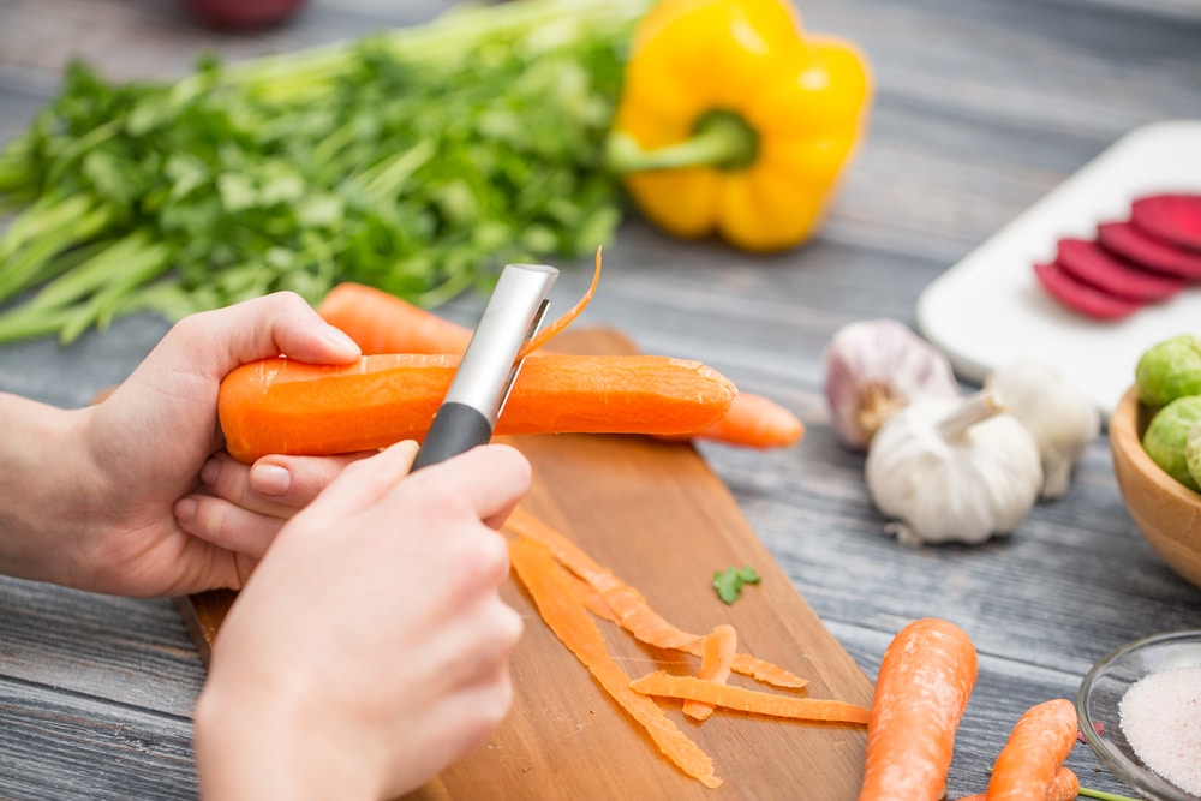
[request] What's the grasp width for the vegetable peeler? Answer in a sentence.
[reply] That'd be about 0.7 in.
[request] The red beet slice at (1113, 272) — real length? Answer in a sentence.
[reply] I'd put the red beet slice at (1113, 272) at 2.2 in.
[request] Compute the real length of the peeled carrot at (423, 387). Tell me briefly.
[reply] About 7.0 in.
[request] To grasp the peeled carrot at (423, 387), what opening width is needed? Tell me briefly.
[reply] About 1.1 in, judging by the image.
